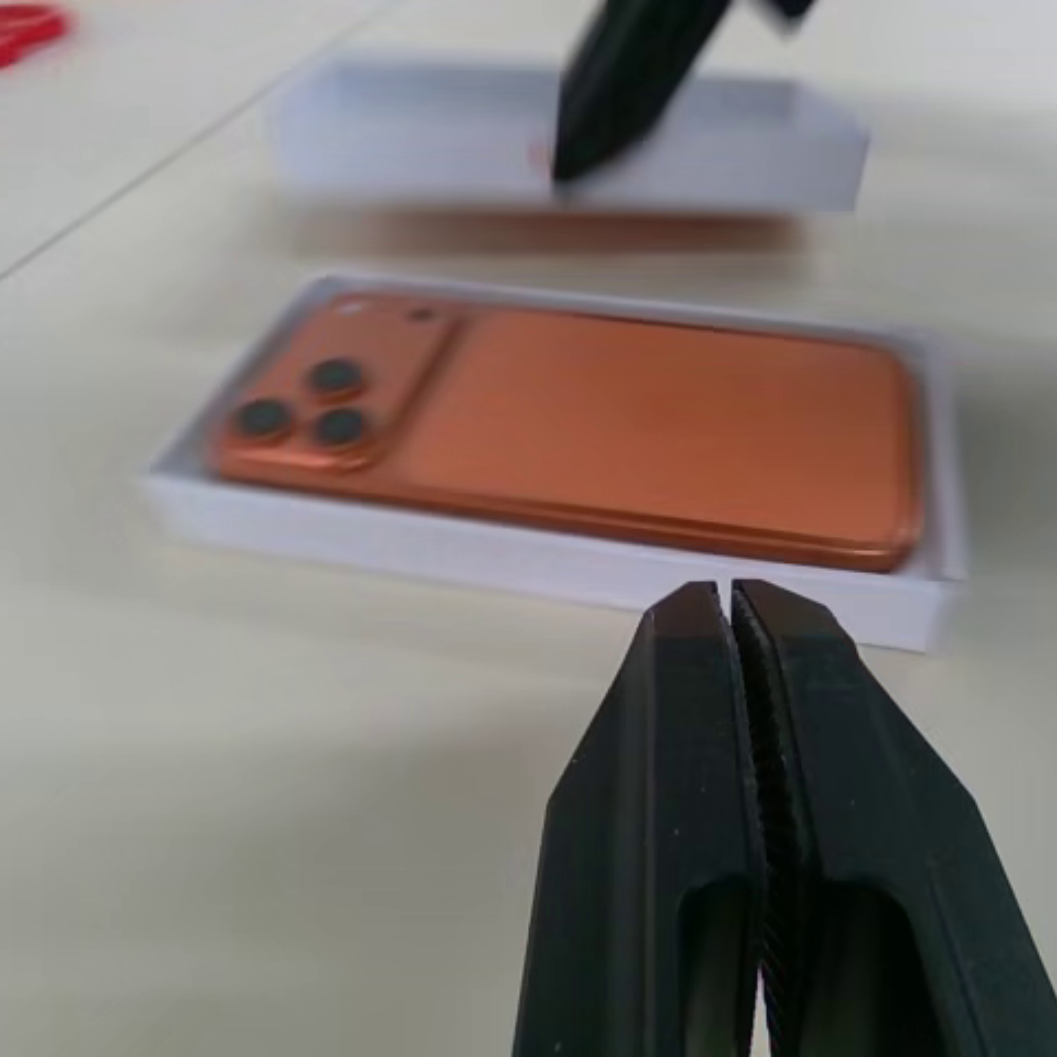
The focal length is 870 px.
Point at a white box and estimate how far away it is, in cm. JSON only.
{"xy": [899, 606], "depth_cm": 17.6}
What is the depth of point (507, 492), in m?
0.19
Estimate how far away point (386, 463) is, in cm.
19.1
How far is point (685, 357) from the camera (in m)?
0.22
